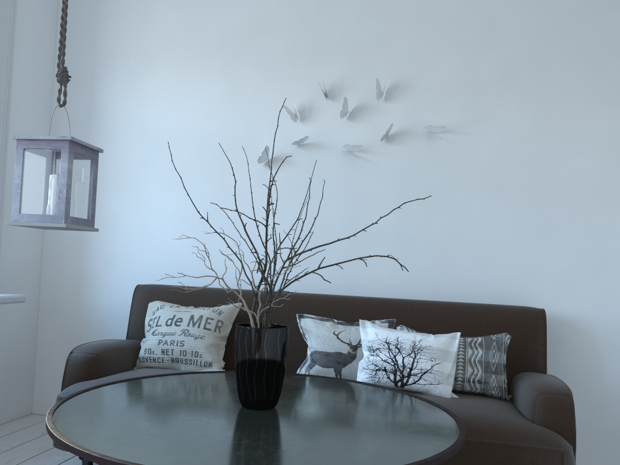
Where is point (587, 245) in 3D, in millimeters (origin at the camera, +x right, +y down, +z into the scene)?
(1402, 67, 2940)

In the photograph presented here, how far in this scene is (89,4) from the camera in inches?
142

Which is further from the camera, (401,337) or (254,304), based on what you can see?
(401,337)

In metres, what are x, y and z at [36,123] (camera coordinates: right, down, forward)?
(-1.64, -0.65, 3.48)

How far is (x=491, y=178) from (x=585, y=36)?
855mm

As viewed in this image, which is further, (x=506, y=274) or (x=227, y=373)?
(x=506, y=274)

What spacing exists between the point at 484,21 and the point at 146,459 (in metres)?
2.75

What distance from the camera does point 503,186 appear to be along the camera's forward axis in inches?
120

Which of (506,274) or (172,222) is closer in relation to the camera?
(506,274)

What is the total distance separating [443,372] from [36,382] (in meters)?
2.49

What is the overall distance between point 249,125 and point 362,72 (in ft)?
2.30

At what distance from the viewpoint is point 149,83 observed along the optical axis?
3.49m

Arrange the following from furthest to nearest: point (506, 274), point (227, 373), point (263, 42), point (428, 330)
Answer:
point (263, 42)
point (506, 274)
point (428, 330)
point (227, 373)

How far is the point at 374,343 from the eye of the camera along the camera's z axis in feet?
8.46

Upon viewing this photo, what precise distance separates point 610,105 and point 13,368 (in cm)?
356

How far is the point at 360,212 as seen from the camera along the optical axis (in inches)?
125

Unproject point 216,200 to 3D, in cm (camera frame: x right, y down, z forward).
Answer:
(-54, -18, 335)

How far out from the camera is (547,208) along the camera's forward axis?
2991 millimetres

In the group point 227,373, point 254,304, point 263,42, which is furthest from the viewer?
point 263,42

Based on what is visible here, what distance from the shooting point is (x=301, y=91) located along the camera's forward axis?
330cm

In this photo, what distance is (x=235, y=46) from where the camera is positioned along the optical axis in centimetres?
339

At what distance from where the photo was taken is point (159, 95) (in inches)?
137

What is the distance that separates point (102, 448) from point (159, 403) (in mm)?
487
